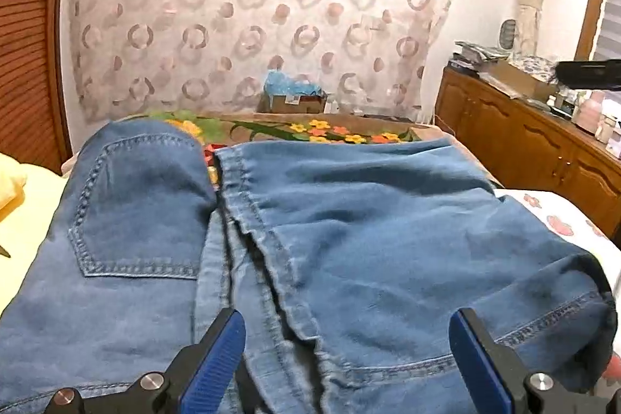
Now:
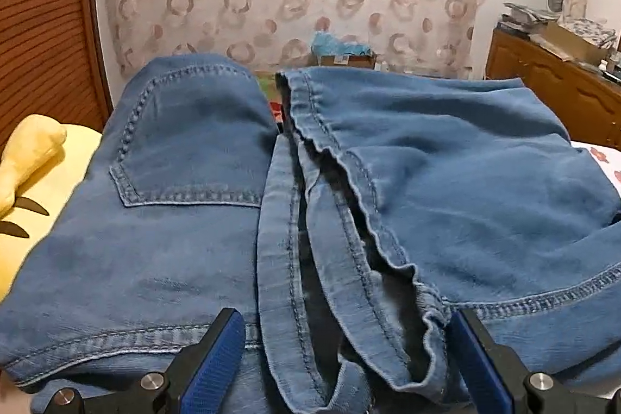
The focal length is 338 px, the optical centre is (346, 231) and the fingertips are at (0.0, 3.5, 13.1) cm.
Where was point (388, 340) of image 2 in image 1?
[297, 397]
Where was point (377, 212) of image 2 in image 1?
[293, 288]
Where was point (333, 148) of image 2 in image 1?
[257, 229]
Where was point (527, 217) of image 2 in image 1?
[441, 278]
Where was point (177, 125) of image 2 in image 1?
[128, 194]
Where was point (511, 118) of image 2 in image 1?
[433, 179]
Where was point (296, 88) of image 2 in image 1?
[228, 168]
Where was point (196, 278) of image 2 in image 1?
[146, 343]
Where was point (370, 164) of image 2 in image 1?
[289, 244]
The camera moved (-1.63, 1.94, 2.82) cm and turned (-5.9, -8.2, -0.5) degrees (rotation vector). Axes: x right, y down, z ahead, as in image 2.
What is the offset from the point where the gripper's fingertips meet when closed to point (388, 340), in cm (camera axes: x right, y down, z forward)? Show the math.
Same point in image 1: (297, 397)
Lens distortion: too large to triangulate
Depth ≈ 10.5 cm
Right of the camera = (x - centre x) * depth / focal length = (388 - 346) * 10.5 / 338 = 1.3 cm
Down from the camera = (y - centre y) * depth / focal length = (340 - 231) * 10.5 / 338 = 3.4 cm
From the fingertips = (right, down, depth) - fingertips = (1.3, 3.4, 10.5) - (0.0, 3.5, 13.1) = (1.3, -0.1, -2.6) cm
Between the fingers? yes
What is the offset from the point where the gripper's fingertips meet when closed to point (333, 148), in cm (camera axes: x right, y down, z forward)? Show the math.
Same point in image 1: (257, 229)
Lens distortion: small
With the camera's turn undone = (257, 229) rotated by (5.9, 8.2, 0.5) degrees = (307, 194)
Parallax in y = 194 - 148 = 46 px
Pixels from centre = 194 - 231 = -37 px
Depth = (focal length * move down - pixels from centre * move ahead) / parallax = (338 * 1.94 - (-37) * 2.82) / 46 = (655.72 - (-104.34)) / 46 = 760.06 / 46 = 16.5 cm
Right of the camera = (x - centre x) * depth / focal length = (333 - 346) * 16.5 / 338 = -0.6 cm
Down from the camera = (y - centre y) * depth / focal length = (148 - 231) * 16.5 / 338 = -4.1 cm
From the fingertips = (right, down, depth) - fingertips = (-0.6, -4.1, 16.5) - (0.0, 3.5, 13.1) = (-0.6, -7.6, 3.4) cm
Between the fingers? no
